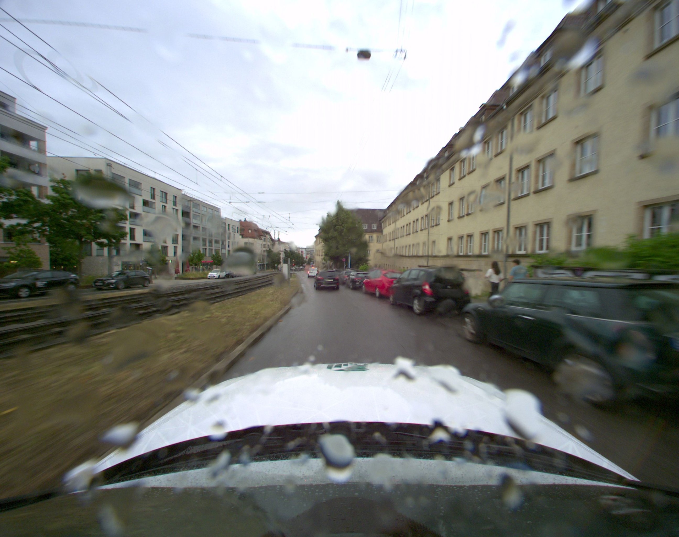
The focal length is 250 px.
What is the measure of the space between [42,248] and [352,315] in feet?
152

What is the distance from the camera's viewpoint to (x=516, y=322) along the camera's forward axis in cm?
394

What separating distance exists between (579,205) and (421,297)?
11.3m

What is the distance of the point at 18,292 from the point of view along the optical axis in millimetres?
13712

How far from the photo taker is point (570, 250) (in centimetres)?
1336

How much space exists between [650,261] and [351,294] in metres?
11.9

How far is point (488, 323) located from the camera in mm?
4674

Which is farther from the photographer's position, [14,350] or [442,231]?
[442,231]

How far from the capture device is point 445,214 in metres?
29.3

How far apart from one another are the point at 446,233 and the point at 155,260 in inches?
1785

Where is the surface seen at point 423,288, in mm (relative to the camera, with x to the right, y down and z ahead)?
(2536, 680, 8162)

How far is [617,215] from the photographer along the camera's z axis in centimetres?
1107

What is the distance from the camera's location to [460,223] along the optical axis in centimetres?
2553

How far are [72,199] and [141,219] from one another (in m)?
35.9

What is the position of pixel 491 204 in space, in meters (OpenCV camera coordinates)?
(11.79, -4.98, 20.39)

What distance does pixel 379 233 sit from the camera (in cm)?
7242

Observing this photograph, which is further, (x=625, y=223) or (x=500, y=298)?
(x=625, y=223)

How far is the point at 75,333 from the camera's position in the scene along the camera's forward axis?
18.0 feet

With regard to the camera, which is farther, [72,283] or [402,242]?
[402,242]

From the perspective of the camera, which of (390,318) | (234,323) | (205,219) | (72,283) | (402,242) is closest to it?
(234,323)

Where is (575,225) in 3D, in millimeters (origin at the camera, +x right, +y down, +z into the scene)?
(12076, -2141, 13265)

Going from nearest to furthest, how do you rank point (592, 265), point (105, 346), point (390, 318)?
1. point (105, 346)
2. point (390, 318)
3. point (592, 265)

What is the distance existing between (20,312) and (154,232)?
171ft
